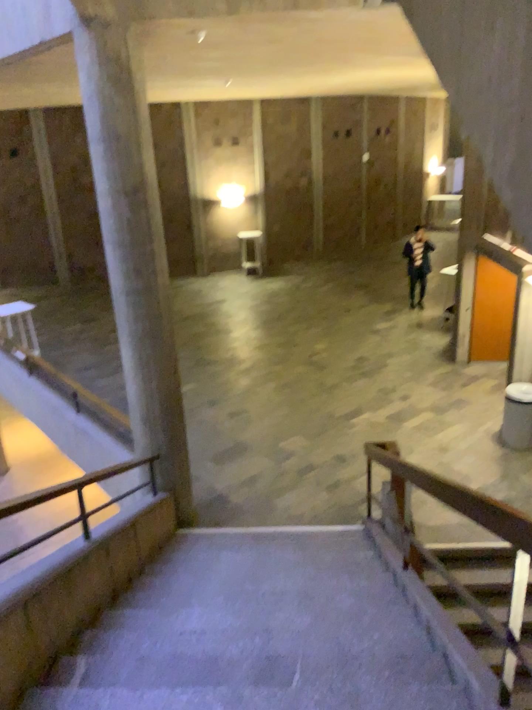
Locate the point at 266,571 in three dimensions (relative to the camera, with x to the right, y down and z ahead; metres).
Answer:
(0.01, 1.57, 4.12)

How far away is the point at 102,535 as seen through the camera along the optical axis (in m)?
3.66

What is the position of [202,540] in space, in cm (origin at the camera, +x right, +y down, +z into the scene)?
(-53, 163, 497)

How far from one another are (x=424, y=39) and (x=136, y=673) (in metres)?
4.07

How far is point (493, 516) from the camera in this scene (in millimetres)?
2248

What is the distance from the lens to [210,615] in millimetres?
3371

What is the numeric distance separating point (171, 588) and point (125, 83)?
153 inches

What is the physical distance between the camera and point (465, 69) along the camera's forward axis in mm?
2955

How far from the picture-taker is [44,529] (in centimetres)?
315

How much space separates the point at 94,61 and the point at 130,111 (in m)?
0.46

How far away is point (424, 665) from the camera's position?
267 cm

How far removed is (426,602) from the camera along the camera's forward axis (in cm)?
333

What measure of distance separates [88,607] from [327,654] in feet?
4.67

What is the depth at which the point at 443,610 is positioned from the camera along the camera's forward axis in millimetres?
3053

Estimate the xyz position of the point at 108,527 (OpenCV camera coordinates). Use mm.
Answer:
(-1013, 1161, 3809)

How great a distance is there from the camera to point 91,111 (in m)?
4.73

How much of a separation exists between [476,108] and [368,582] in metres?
2.94
